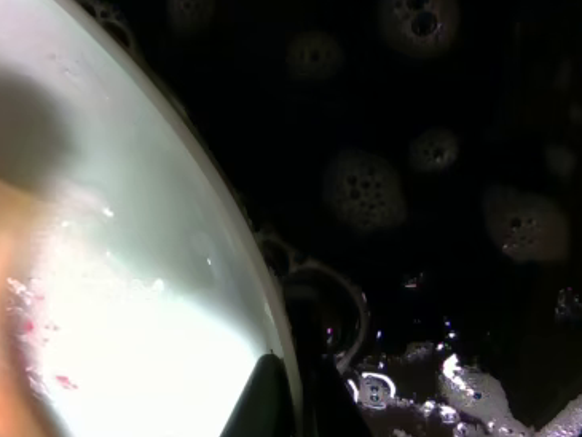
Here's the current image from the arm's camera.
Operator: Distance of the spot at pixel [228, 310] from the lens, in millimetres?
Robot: 109 millimetres
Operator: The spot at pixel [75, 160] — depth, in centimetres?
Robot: 10.5 centimetres
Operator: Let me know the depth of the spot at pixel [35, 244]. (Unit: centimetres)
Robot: 11.4 centimetres
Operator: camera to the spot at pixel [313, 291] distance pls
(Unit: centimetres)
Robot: 10.1 centimetres
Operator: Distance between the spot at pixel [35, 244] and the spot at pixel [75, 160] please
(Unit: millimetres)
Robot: 24 millimetres
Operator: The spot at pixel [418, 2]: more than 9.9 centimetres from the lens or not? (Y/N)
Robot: N
